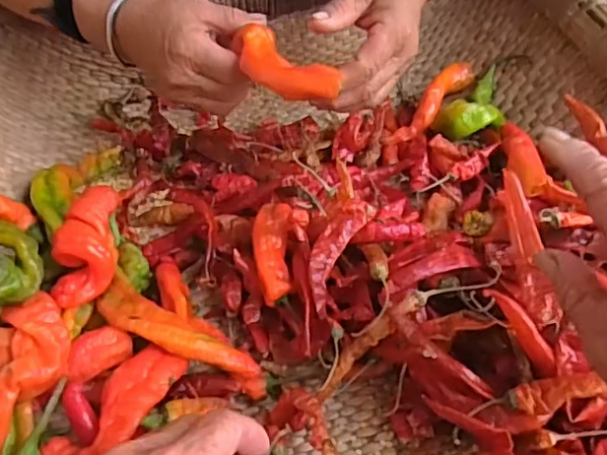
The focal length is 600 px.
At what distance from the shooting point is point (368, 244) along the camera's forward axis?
0.41 metres

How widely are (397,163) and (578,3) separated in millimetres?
212

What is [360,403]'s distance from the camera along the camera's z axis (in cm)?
39.1

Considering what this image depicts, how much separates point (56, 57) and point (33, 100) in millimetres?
58

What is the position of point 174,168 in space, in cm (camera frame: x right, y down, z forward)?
(-11.4, -5.2, 53.6)

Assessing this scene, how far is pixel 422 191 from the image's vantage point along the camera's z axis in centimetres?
49.7

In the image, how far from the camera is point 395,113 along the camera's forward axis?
59.5 cm

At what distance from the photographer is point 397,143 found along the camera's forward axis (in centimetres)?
54.8

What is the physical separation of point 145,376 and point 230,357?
53mm

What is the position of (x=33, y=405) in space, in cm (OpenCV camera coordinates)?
(-15.8, 10.4, 35.1)

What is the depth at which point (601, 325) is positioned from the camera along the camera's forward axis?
0.829 feet

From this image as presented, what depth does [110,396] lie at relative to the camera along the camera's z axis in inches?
13.52

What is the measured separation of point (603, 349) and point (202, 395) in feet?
0.78

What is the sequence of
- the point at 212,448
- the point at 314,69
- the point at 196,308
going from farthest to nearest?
1. the point at 196,308
2. the point at 314,69
3. the point at 212,448

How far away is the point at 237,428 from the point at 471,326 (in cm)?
15.9

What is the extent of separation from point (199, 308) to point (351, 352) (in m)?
0.13

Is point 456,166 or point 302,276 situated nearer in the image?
point 302,276

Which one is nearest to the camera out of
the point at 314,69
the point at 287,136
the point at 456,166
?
the point at 314,69

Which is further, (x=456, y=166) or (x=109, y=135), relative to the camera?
(x=109, y=135)

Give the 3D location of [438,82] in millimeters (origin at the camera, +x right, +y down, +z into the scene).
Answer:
(128, -138, 571)

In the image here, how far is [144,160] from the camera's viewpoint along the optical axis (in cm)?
54.2

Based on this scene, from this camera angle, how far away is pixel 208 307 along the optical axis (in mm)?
447

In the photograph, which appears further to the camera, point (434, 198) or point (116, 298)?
point (434, 198)
